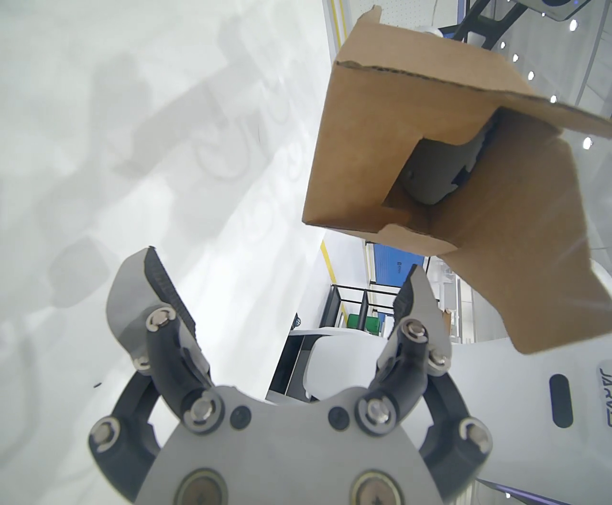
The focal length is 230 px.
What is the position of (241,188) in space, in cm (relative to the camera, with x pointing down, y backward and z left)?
(-7.6, -25.4, 5.7)

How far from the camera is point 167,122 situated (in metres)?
0.17

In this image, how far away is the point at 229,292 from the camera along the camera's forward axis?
25.4 centimetres

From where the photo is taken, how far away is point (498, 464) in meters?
0.28

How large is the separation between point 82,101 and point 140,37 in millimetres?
65

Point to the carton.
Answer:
[431,144]

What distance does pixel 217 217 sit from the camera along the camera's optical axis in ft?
0.74

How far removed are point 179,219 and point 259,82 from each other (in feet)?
0.65

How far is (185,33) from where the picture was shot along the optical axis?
0.549 ft

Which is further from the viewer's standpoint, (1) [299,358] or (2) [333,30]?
(2) [333,30]

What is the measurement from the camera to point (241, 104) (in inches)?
9.35

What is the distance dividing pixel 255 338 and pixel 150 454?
0.26 m

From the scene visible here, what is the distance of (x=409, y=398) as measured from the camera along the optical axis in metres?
0.06

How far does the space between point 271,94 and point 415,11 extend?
9.208ft

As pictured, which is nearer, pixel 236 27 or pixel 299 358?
pixel 236 27

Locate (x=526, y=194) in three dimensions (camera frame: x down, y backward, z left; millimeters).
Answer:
(-23, -79, -86)

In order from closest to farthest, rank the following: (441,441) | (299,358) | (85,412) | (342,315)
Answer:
1. (441,441)
2. (85,412)
3. (299,358)
4. (342,315)

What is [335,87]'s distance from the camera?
0.08 m
